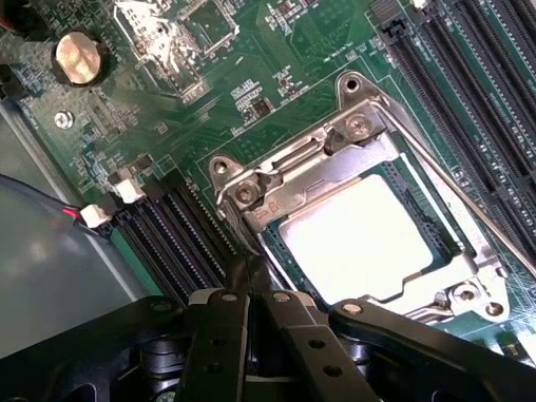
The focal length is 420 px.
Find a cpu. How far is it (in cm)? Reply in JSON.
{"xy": [362, 236], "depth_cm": 14.6}
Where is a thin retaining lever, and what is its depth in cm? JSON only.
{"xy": [486, 224], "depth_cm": 11.4}
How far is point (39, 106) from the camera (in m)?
0.178
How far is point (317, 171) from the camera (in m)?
0.145
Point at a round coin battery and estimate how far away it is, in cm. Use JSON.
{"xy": [78, 59], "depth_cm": 16.2}
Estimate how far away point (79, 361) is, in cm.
8.3
